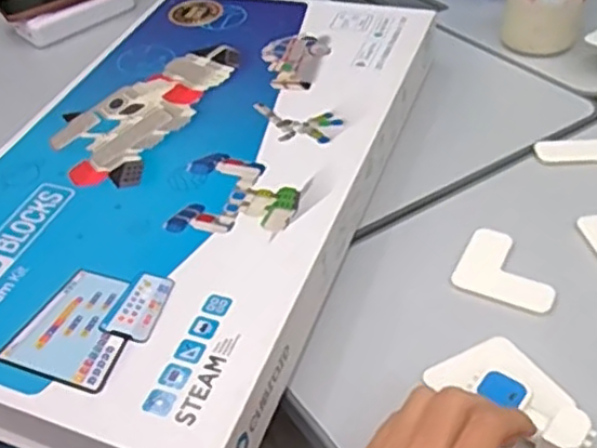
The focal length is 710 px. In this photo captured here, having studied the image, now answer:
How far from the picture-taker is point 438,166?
2.115ft

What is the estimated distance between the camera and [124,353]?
16.53 inches

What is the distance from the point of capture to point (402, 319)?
1.689 ft

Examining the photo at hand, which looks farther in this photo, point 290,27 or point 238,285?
point 290,27

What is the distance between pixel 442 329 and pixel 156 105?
0.314 meters

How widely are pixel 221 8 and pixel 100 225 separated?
0.362m

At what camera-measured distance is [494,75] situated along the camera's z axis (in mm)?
749

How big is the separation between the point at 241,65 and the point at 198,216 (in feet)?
0.733

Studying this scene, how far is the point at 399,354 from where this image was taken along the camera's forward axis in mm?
491

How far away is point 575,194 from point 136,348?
380 millimetres

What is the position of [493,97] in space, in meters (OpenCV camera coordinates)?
(0.183, -0.119, 0.720)

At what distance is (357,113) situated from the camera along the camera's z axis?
0.610 m

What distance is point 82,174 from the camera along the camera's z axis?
0.561m

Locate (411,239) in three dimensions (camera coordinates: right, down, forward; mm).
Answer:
(86, 13, 575)

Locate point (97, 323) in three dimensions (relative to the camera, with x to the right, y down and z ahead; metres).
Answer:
(-0.128, 0.063, 0.436)

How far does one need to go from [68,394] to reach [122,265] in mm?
108

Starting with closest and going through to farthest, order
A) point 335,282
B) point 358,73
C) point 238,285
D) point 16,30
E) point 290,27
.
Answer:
point 238,285 < point 335,282 < point 358,73 < point 290,27 < point 16,30

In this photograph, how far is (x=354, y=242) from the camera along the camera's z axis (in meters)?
0.571

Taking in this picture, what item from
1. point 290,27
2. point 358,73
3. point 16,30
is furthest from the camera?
point 16,30

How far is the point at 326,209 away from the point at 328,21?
0.297 metres

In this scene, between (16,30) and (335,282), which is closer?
(335,282)

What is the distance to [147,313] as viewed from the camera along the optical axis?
444 millimetres
